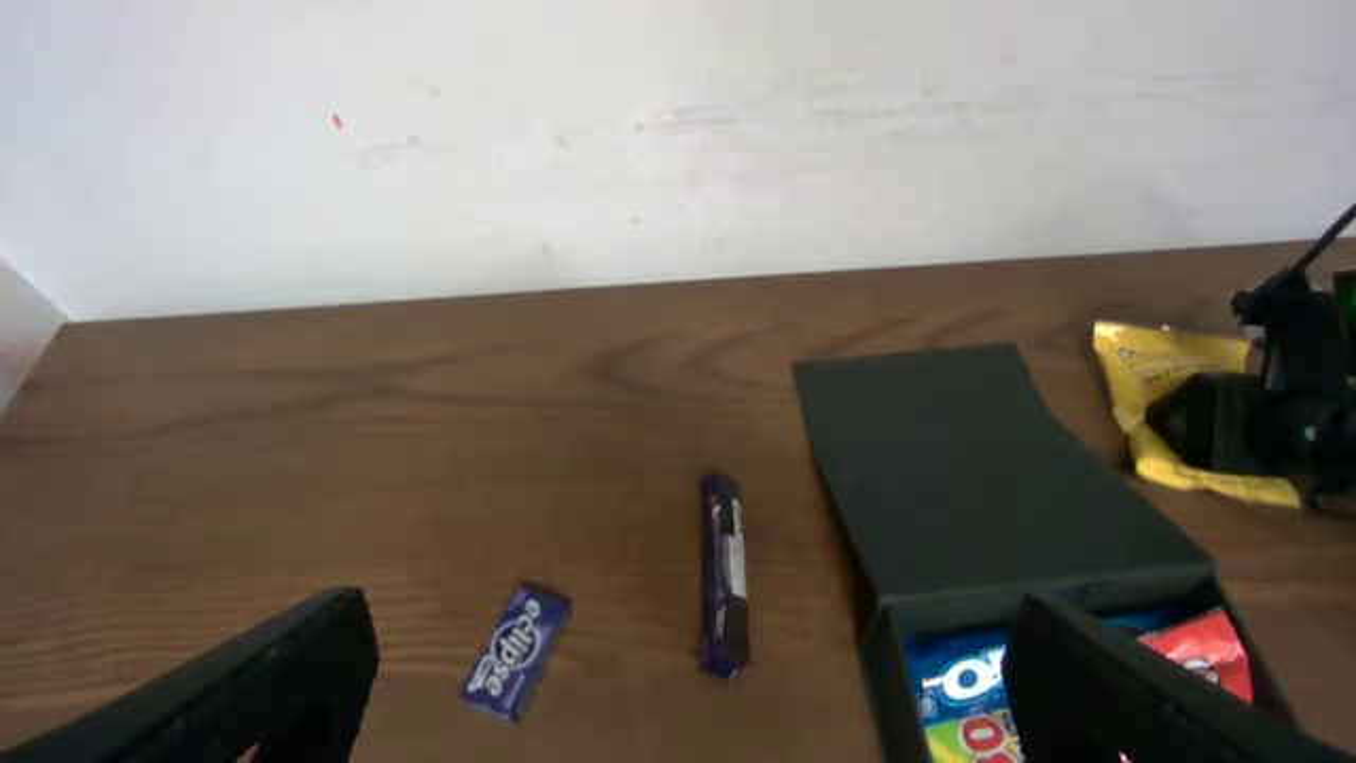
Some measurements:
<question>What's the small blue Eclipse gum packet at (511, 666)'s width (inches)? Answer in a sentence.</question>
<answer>The small blue Eclipse gum packet at (511, 666) has a width of 1.5in.</answer>
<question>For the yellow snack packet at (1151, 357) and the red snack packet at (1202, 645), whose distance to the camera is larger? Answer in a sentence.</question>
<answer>Ranking the yellow snack packet at (1151, 357) and the red snack packet at (1202, 645) by depth, the farther comes out as the yellow snack packet.</answer>
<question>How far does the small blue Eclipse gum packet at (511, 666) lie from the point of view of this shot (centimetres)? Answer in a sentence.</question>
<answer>Looking through the camera, the small blue Eclipse gum packet at (511, 666) is about 42.9cm away.</answer>
